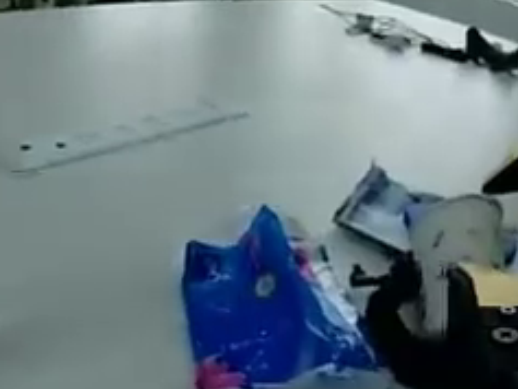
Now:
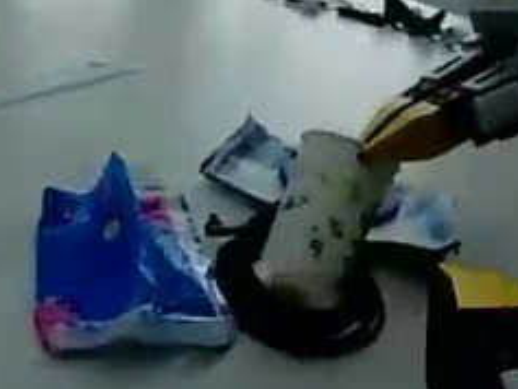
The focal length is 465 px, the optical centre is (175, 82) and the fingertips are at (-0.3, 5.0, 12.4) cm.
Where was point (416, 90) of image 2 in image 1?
out of view
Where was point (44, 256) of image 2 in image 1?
[195, 313]
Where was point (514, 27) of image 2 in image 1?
out of view
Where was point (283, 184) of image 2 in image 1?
[408, 230]
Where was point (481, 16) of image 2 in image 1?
out of view
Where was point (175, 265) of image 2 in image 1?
[331, 319]
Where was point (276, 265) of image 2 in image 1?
[429, 316]
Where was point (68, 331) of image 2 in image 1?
out of view
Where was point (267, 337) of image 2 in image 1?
[420, 385]
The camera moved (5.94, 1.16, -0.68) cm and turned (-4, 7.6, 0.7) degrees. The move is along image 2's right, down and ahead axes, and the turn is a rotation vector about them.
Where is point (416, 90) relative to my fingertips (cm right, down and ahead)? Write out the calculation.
Match in image 1: out of view, so can't triangulate
Estimated depth ≈ 24.8 cm
Right of the camera ≈ 14.2 cm
Down from the camera ≈ 0.5 cm
Offset = (right, down, depth) − fingertips = (14.2, 0.5, 24.8) − (-0.3, 5.0, 12.4) = (14.5, -4.5, 12.4) cm
If I closed now, would that point be between the fingertips? no
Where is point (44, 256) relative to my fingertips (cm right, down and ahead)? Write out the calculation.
Match in image 1: (195, 313)
Lens distortion: too large to triangulate
Estimated depth ≈ 26.3 cm
Right of the camera ≈ -8.0 cm
Down from the camera ≈ 10.7 cm
Offset = (right, down, depth) − fingertips = (-8.0, 10.7, 26.3) − (-0.3, 5.0, 12.4) = (-7.7, 5.7, 13.9) cm
If I closed now, would that point be between the fingertips? no
